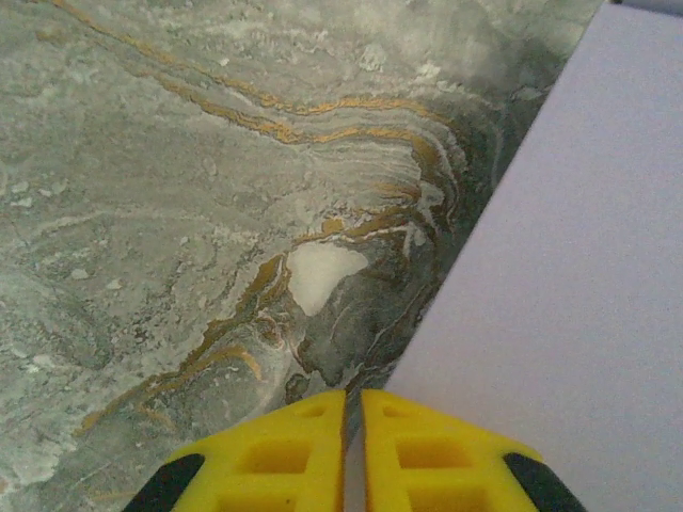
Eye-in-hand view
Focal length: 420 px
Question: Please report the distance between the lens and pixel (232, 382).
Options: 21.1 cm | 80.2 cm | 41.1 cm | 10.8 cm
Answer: 10.8 cm

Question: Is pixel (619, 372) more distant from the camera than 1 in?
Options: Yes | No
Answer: Yes

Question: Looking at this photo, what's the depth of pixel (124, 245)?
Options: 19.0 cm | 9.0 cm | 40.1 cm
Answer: 9.0 cm

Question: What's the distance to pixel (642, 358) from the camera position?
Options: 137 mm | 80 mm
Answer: 80 mm

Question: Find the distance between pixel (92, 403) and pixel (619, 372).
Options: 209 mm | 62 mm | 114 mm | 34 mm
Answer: 114 mm

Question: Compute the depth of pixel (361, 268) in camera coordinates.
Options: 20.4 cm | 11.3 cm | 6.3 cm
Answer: 11.3 cm

